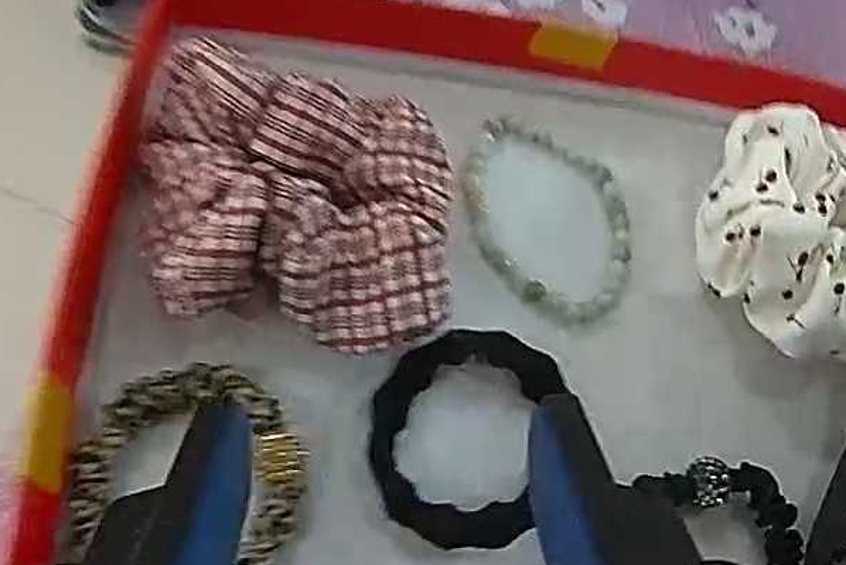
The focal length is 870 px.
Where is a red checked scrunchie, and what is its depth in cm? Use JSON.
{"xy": [302, 214], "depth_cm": 20.7}
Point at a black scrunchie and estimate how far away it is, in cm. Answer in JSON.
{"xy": [471, 434], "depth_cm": 21.8}
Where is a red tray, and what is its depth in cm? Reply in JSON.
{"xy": [85, 269], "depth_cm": 20.6}
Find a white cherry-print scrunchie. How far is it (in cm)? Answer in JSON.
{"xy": [804, 228], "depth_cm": 22.2}
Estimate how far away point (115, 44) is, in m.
1.22
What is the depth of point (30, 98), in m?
1.19
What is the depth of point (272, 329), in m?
0.22
